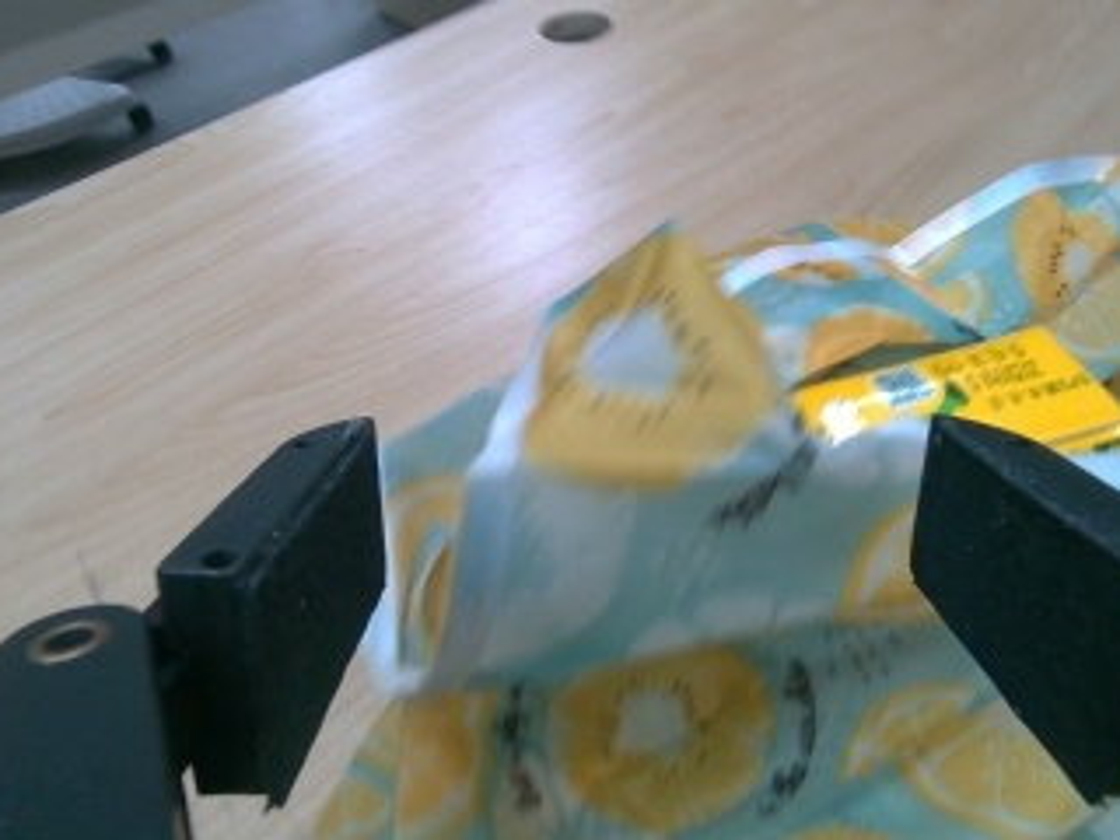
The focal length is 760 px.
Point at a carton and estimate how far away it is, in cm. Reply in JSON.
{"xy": [985, 390], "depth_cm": 14.8}
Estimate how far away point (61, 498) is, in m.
0.289
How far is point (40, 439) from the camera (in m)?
0.309
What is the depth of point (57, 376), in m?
0.333
